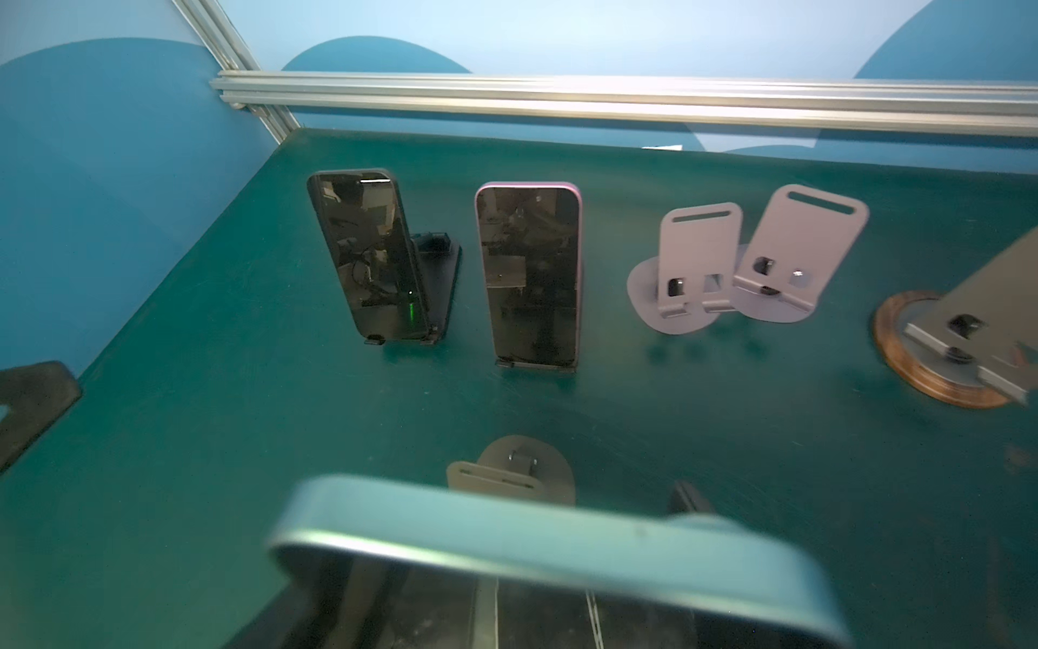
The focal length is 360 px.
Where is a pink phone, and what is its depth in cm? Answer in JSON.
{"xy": [527, 214], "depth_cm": 24.0}
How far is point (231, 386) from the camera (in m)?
0.360
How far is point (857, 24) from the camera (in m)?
0.325
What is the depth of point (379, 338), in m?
0.340
